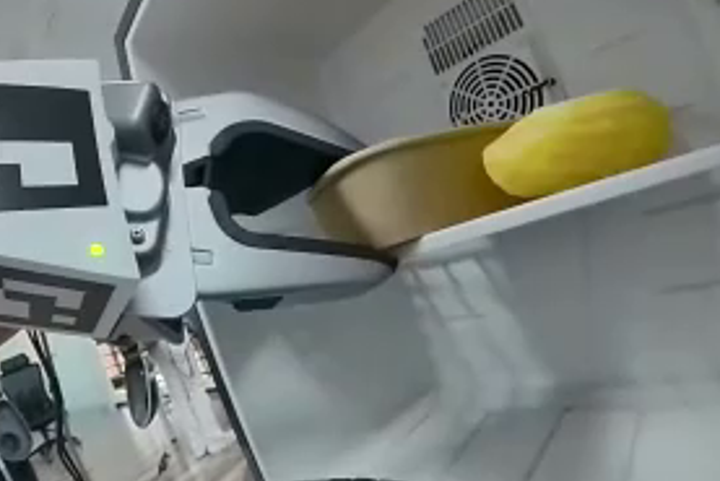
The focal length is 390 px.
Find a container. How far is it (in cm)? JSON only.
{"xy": [409, 185], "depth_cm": 18.7}
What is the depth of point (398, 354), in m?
0.413
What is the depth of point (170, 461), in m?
2.948
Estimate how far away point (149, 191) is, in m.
0.141
